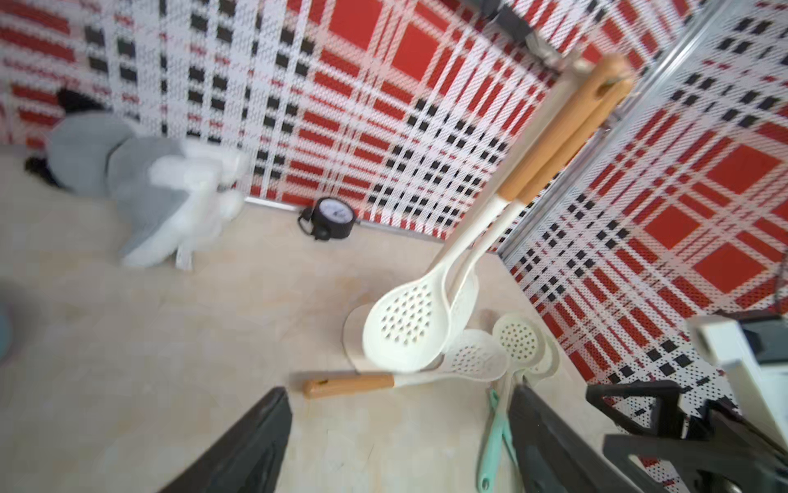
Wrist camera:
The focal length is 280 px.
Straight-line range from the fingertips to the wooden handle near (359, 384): 28.8 centimetres.
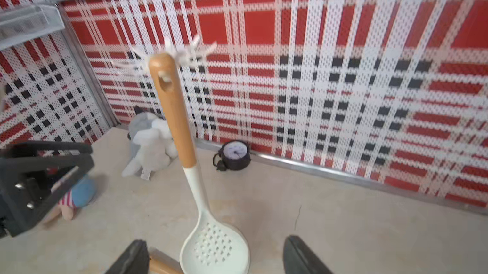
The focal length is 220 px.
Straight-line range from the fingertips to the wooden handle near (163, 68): 13.2 centimetres.
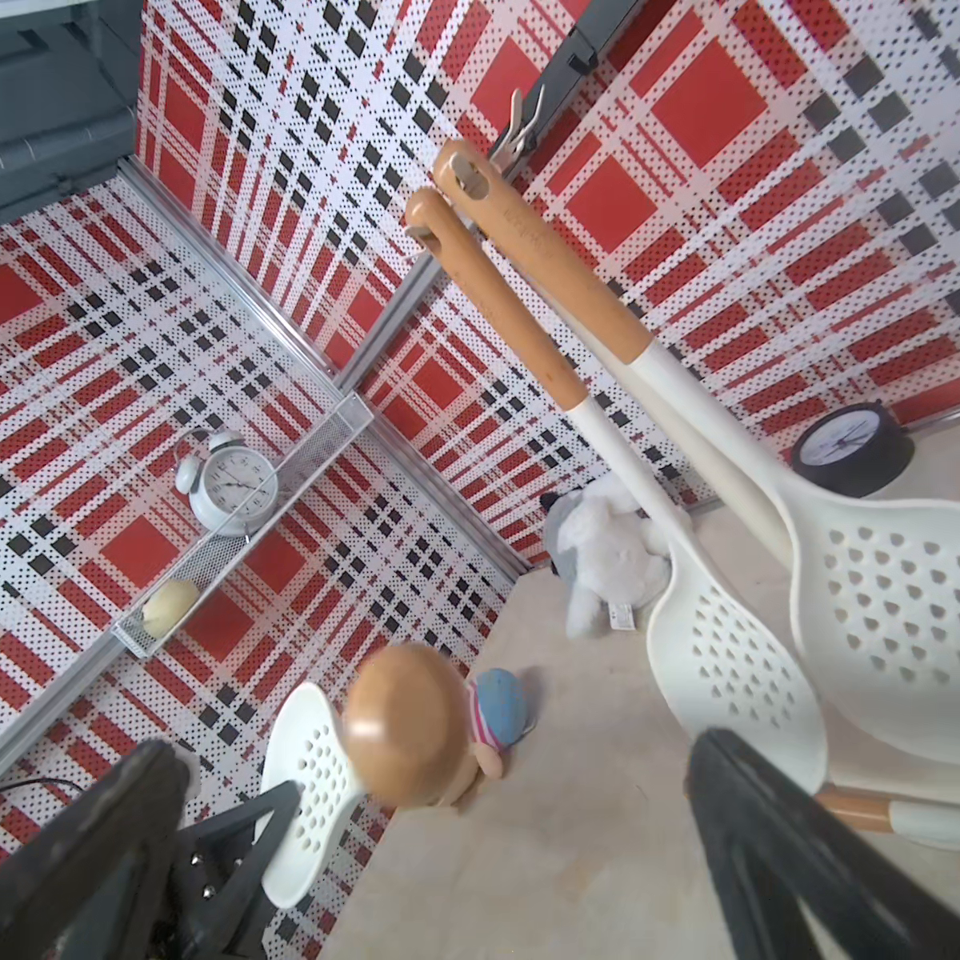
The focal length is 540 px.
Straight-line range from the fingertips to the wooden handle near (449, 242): 22.2 centimetres.
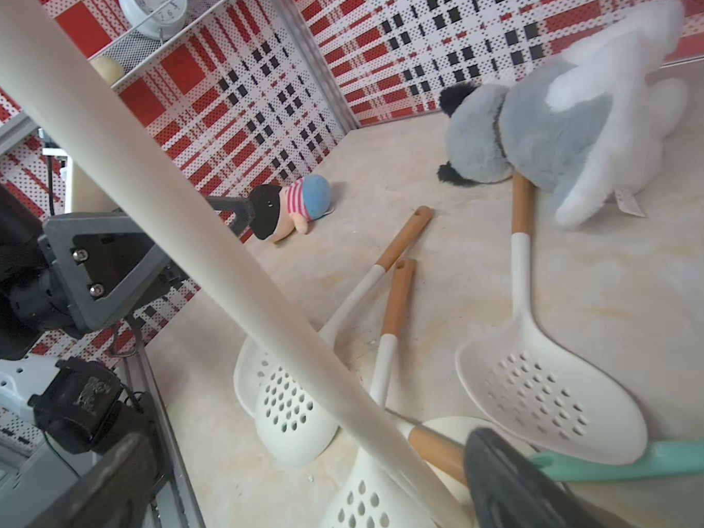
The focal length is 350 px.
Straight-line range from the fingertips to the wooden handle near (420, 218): 41.8 centimetres.
